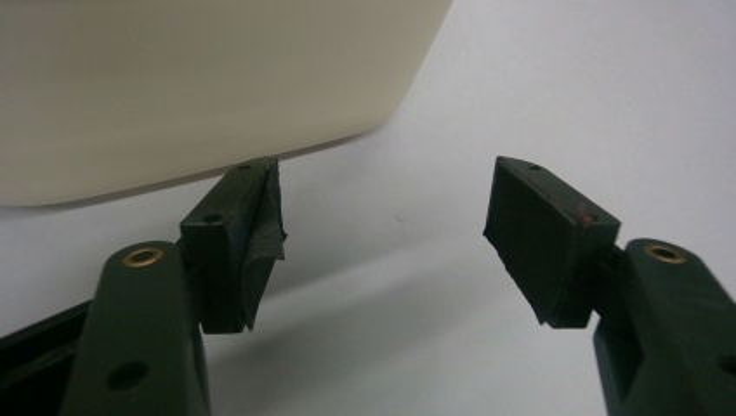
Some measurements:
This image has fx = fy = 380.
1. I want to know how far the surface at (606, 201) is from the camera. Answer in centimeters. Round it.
~19 centimeters
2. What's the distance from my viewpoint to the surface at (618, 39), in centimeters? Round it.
~27 centimeters
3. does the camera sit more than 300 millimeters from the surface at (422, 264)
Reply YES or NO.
NO
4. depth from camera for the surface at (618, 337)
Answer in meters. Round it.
~0.07 meters
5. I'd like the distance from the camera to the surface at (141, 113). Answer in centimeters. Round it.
~10 centimeters
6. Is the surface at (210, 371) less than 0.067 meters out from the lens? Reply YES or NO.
NO
